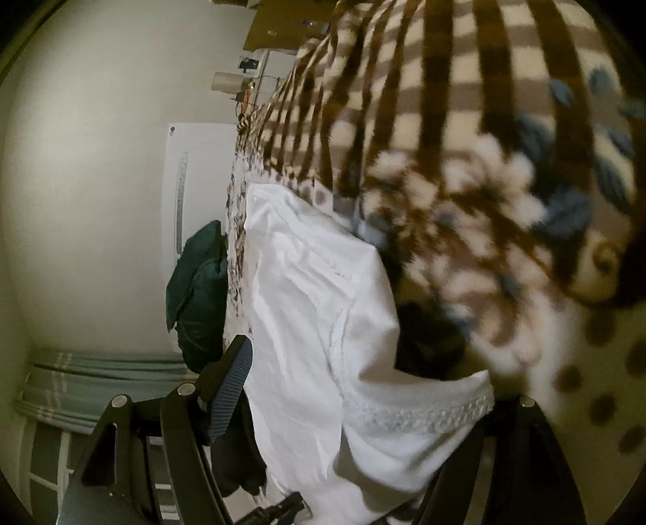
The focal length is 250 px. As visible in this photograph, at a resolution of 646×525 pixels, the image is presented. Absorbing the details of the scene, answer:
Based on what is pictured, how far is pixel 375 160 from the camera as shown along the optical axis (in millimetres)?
140

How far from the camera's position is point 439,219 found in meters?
0.104

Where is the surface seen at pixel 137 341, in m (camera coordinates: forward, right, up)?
(1.639, -1.581, -0.582)

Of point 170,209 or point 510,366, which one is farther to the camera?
point 170,209

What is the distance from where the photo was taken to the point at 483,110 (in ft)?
0.243

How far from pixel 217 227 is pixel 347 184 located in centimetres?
137.0

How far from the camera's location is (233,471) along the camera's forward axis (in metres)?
0.469

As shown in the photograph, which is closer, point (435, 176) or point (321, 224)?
point (435, 176)

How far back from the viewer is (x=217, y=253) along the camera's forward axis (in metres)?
1.180

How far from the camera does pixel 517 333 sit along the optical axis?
71mm

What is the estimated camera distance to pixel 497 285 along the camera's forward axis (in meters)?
0.080

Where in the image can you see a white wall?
(81, 182)

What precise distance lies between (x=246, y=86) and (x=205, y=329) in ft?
4.496

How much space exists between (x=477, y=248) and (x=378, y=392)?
67 millimetres

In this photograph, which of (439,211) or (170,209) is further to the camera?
(170,209)

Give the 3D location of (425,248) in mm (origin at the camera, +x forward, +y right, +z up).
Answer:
(113, 49, 12)

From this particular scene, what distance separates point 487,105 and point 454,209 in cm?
5.2

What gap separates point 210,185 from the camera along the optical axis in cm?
137.2
